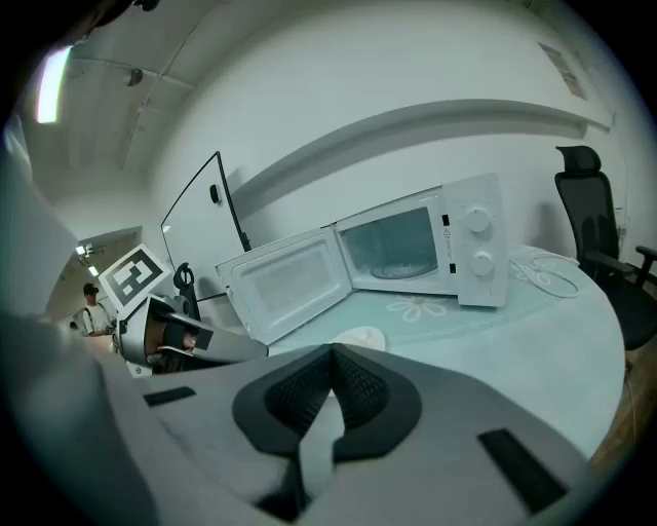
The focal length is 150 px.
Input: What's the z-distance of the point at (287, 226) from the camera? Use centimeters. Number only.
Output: 103.6
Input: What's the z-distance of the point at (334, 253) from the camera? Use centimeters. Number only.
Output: 50.2
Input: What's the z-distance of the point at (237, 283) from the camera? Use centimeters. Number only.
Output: 34.7
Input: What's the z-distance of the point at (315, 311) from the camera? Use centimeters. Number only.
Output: 46.1
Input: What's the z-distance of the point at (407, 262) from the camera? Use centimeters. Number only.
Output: 51.2
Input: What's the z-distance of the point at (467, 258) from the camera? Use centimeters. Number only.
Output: 23.0
